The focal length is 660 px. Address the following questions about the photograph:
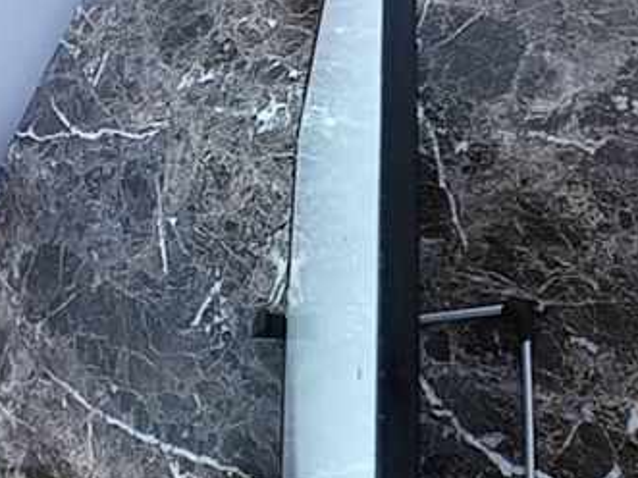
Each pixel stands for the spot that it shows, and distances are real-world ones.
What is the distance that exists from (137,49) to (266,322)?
0.342 m

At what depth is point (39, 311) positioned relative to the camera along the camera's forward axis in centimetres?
58.9

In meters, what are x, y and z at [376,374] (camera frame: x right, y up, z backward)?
(0.008, -0.019, -0.093)

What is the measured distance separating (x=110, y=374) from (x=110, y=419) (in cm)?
3.5

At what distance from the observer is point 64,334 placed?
0.556 m

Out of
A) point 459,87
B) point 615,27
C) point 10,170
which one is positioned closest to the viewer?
point 615,27

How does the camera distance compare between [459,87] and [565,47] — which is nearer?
[565,47]

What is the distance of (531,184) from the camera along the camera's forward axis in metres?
0.346

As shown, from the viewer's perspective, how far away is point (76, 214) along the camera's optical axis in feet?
1.946

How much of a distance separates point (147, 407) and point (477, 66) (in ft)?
1.088

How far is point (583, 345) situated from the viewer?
1.004ft

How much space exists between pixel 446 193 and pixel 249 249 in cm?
14.7

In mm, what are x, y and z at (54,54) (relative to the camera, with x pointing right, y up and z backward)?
(-317, 216, -725)

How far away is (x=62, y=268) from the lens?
58.3 cm

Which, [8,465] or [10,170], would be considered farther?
[10,170]

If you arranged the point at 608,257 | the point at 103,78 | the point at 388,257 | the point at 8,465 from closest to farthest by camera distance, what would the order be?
the point at 388,257
the point at 608,257
the point at 8,465
the point at 103,78

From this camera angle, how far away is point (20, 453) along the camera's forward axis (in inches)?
21.89

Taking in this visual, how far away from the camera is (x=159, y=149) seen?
54.3 cm

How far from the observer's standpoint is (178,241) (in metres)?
0.497

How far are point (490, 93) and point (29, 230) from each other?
0.486 metres

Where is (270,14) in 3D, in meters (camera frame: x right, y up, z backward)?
(-0.041, 0.180, -0.512)

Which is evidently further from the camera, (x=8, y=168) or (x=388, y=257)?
(x=8, y=168)

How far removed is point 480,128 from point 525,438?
0.177 meters
